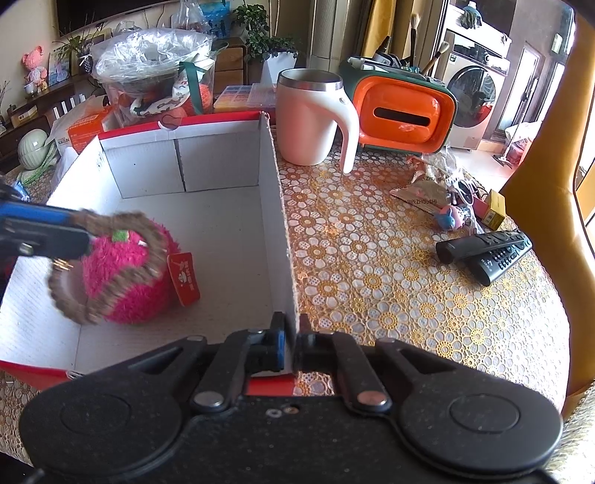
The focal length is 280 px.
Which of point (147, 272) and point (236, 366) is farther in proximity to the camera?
point (147, 272)

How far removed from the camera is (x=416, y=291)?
27.7 cm

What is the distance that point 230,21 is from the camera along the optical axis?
1251 millimetres

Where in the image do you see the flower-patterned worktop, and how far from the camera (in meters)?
(372,268), 0.293 meters

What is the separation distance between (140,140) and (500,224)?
1.673 feet

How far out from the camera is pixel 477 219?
0.354 meters

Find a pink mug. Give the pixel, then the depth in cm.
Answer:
(310, 119), 33.1 cm

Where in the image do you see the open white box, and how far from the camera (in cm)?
(208, 163), 31.2 cm

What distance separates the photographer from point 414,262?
301mm

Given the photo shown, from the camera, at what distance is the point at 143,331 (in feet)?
0.726

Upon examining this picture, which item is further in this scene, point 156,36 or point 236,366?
point 156,36

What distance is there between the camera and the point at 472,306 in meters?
0.266

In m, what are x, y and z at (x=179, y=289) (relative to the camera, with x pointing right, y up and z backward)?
(-0.096, -0.030, -0.220)

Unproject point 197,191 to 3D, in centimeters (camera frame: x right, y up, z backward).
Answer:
(-12.5, 8.2, -34.2)

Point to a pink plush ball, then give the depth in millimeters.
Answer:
(145, 300), 195 millimeters

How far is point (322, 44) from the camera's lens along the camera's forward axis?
4.142 ft

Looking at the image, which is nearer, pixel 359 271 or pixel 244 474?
pixel 244 474

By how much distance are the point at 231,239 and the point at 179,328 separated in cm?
11.4

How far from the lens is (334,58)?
1.320 metres

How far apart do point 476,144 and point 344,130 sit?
2003mm

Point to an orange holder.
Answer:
(403, 114)

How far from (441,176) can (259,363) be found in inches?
15.21
